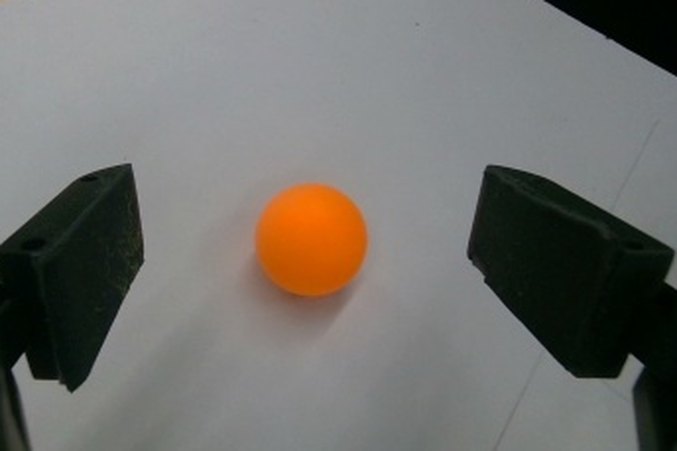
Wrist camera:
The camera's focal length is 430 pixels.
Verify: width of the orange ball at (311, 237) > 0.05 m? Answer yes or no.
No
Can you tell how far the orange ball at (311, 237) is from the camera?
0.14 m
